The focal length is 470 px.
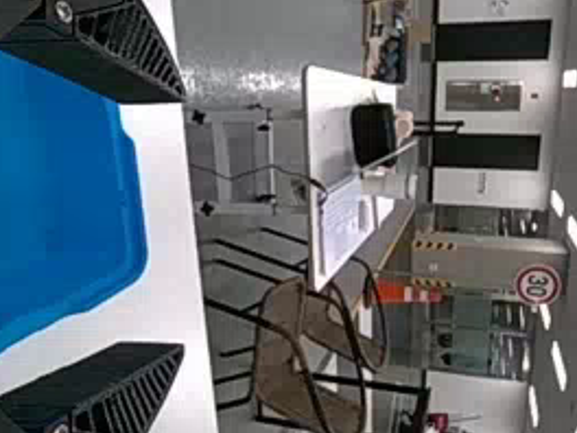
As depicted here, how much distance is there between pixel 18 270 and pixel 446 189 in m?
10.185

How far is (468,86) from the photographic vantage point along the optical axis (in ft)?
29.002

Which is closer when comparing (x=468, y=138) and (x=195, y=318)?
(x=195, y=318)

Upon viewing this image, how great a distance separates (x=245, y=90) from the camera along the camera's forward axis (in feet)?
8.144

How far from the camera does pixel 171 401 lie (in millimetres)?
604

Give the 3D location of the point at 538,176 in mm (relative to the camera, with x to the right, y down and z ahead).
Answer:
(5076, -828, 9025)

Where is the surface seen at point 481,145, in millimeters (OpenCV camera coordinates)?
(3951, -1458, 9253)

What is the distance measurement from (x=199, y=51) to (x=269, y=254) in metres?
1.133

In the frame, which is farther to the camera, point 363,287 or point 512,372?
point 512,372

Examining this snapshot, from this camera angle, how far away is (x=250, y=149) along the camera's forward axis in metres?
2.405

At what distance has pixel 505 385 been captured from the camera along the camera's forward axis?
10.287 meters

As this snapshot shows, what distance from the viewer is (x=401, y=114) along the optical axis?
6.683 ft

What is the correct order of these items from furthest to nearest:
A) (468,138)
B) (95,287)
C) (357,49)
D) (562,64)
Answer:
(468,138), (562,64), (357,49), (95,287)

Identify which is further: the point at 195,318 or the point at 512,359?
the point at 512,359

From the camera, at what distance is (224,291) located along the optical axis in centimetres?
224.3

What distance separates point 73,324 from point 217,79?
1.899m

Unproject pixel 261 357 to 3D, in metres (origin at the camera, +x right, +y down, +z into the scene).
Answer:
(-0.090, 0.492, 1.666)

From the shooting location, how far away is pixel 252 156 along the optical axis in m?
2.441

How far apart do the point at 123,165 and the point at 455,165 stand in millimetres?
9995

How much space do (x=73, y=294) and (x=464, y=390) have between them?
38.845 feet

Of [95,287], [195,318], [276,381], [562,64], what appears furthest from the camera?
[562,64]

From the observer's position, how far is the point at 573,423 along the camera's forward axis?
612.6 centimetres

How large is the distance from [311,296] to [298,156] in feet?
4.155
